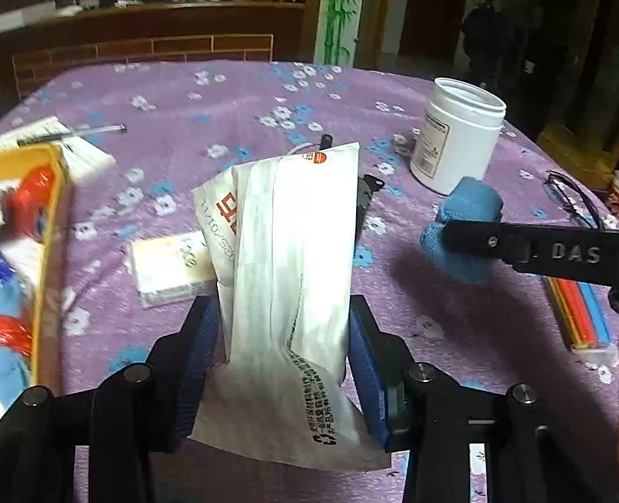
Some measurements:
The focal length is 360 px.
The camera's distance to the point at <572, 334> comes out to 0.22 m.
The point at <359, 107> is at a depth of 0.51 m.
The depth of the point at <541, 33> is 2.31 m.
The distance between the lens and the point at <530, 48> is 2.46 m.
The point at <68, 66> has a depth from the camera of 0.89 m.
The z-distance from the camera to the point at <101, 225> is 0.25 m.
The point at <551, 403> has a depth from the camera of 0.19 m.
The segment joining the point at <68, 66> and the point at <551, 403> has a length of 1.40 m.
